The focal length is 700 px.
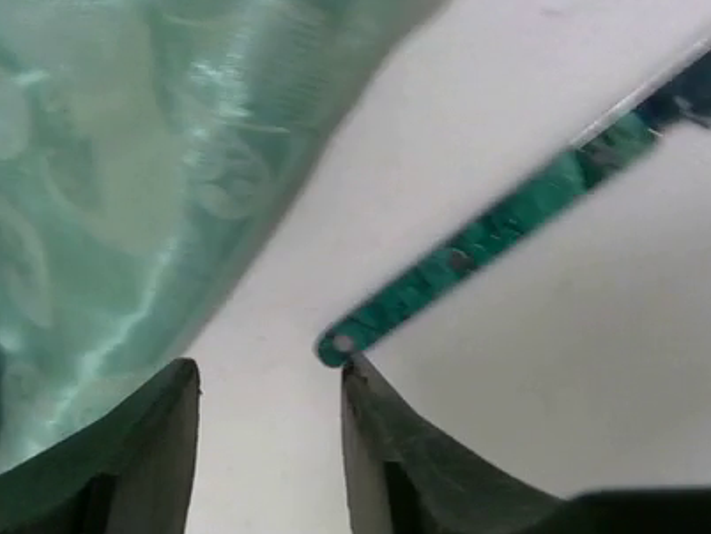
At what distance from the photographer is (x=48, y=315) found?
0.247m

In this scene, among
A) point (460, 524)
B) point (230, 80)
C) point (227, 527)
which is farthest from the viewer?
point (227, 527)

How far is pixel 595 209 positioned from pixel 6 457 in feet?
0.820

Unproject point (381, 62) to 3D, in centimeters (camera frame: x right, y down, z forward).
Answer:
(0.7, -5.5, 19.0)

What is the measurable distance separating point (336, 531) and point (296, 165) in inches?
5.45

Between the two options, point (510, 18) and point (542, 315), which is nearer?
point (510, 18)

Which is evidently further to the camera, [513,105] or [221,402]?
[221,402]

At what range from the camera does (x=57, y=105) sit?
214 mm

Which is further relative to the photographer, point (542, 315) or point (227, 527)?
point (227, 527)

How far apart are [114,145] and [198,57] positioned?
1.79 inches

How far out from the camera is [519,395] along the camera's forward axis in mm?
215

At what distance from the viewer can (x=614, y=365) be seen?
20.4 cm

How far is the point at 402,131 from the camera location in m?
0.197

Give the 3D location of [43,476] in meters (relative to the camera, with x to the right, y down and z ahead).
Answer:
(-0.038, 0.026, 0.082)

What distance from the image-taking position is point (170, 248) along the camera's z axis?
210 mm

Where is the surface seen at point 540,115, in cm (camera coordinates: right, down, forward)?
(4.7, -3.9, 18.5)

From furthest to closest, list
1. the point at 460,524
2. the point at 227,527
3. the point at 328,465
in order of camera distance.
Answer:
1. the point at 227,527
2. the point at 328,465
3. the point at 460,524

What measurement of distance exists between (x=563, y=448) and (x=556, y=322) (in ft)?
0.139

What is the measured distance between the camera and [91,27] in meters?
0.201

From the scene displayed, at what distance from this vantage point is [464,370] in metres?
0.217

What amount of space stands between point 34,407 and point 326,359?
12.7cm

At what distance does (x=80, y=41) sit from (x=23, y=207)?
65 millimetres

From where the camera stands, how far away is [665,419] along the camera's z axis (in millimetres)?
205
